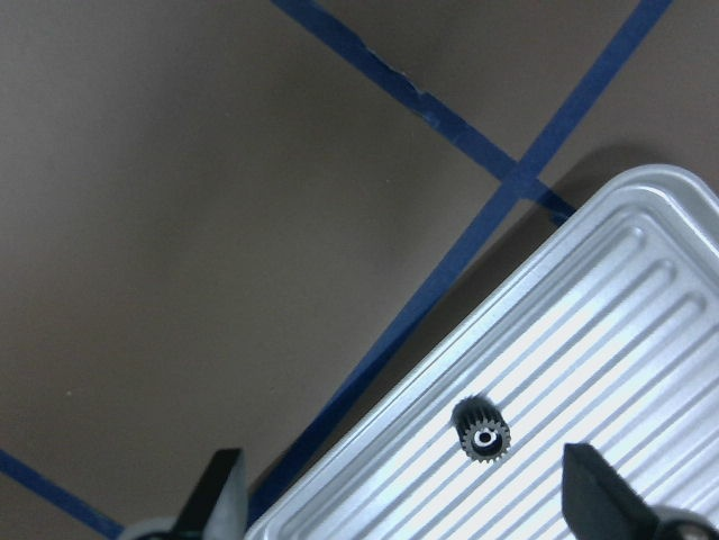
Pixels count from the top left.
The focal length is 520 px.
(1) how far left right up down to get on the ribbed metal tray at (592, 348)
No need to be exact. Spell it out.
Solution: Right: nine centimetres and up: two centimetres.
